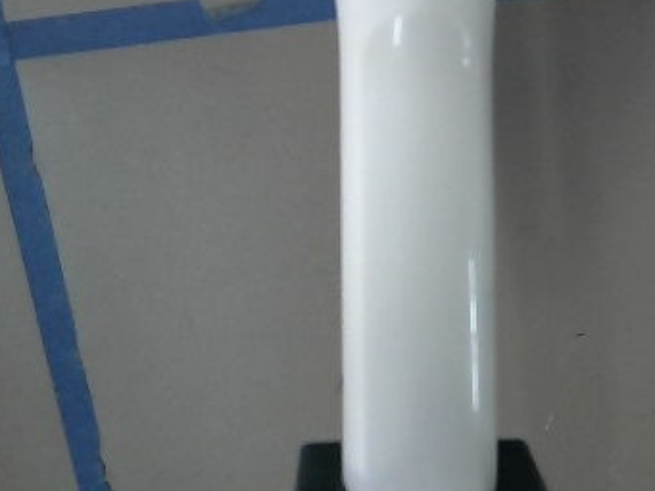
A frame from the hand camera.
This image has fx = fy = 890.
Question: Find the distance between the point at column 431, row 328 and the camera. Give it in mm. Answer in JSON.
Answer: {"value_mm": 131}

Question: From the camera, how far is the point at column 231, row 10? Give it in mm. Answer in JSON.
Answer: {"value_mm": 227}

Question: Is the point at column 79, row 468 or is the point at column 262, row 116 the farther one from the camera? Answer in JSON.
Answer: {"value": "point at column 79, row 468"}

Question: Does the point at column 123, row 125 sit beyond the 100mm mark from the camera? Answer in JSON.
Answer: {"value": true}

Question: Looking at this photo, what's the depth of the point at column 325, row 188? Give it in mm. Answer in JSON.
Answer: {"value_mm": 248}

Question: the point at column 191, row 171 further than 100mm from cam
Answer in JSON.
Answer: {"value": true}

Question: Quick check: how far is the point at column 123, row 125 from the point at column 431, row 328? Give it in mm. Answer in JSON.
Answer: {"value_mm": 134}

